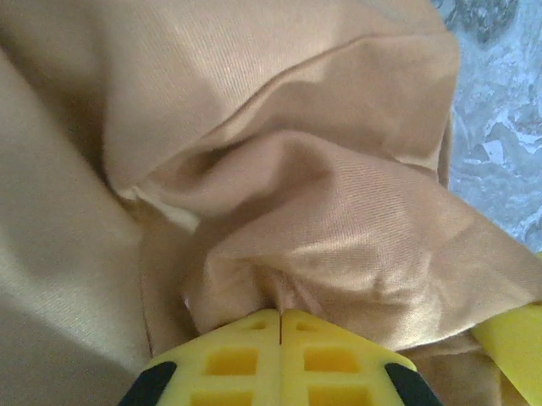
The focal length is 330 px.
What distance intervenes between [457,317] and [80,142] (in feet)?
0.357

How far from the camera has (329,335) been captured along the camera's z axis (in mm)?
74

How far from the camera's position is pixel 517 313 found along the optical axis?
8.9cm

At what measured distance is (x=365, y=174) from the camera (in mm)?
77

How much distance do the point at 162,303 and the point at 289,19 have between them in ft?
0.270

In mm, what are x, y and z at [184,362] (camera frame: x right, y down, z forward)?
(-18, 31, 64)

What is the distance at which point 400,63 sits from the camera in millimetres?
97

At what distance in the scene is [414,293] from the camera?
8.0 centimetres

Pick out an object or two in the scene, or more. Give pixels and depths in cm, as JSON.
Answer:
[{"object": "t-shirt", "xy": [322, 211], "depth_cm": 7.3}]

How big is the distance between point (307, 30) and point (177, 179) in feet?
0.155

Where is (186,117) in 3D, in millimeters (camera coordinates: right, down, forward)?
(-19, -19, 71)

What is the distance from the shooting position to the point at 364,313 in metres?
0.084

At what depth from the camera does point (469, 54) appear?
23.9 cm

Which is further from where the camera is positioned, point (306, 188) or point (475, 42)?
point (475, 42)

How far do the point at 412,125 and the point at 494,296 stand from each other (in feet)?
0.183

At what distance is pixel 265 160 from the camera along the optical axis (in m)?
0.078

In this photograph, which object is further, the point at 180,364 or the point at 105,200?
the point at 105,200

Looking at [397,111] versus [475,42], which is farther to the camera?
[475,42]
